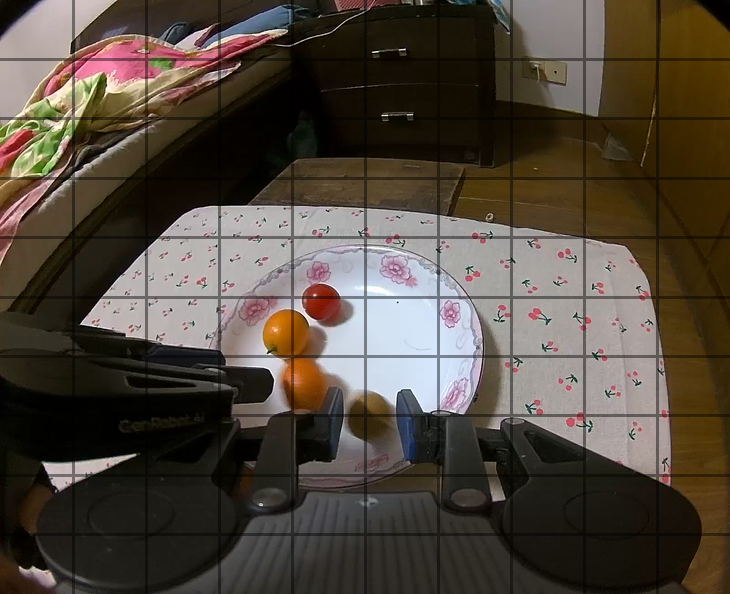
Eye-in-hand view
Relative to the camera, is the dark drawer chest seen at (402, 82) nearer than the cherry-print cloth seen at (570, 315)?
No
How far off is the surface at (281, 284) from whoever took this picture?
26.8 centimetres
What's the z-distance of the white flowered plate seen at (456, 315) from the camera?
21.8 centimetres
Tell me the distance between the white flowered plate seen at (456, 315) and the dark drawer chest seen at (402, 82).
84.1 centimetres
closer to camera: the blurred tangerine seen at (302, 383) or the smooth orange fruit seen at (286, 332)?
The blurred tangerine
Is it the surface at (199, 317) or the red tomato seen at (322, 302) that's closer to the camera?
The red tomato seen at (322, 302)
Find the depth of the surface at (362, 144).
94.7 centimetres
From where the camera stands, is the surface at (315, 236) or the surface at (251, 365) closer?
The surface at (251, 365)
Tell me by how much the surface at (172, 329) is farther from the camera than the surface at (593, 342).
7.8 centimetres
